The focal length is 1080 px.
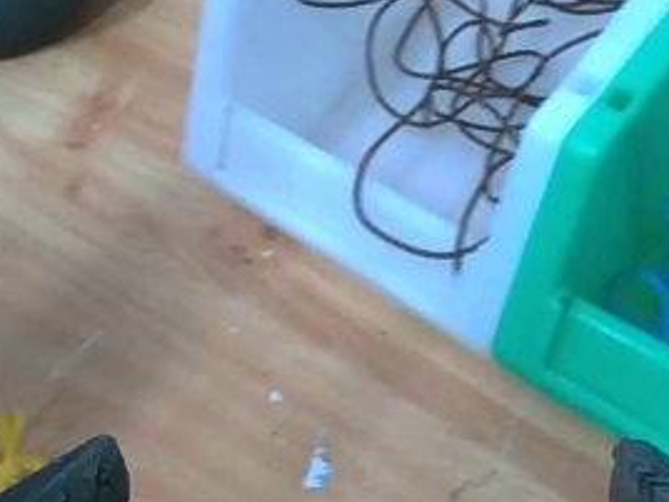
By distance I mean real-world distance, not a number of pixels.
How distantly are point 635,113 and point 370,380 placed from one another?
11.7 centimetres

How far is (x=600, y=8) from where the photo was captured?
368mm

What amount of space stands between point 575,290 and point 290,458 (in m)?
0.100

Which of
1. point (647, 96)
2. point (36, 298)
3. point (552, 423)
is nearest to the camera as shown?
point (647, 96)

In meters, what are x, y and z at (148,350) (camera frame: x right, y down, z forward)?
(-0.059, 0.033, 0.349)

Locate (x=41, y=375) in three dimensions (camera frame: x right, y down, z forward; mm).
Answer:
(-94, 41, 354)

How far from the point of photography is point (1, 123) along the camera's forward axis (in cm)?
41.6

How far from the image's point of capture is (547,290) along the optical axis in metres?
0.266

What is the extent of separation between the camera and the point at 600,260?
0.910 ft

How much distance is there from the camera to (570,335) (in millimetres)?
267

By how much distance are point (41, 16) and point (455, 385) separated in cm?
21.8

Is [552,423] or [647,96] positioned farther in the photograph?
[552,423]

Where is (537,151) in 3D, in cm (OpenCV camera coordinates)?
(5.0, -2.4, 25.9)

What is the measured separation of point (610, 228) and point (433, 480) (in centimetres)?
8.8

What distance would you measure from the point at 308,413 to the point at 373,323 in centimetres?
3.5

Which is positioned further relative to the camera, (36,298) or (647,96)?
(36,298)

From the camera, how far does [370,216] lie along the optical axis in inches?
11.83

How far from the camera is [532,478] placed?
0.295 metres

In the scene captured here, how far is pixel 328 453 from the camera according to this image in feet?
1.032

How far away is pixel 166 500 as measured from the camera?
0.321 metres

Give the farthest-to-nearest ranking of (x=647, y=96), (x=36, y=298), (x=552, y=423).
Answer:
(x=36, y=298) > (x=552, y=423) > (x=647, y=96)

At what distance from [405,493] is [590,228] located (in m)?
0.094
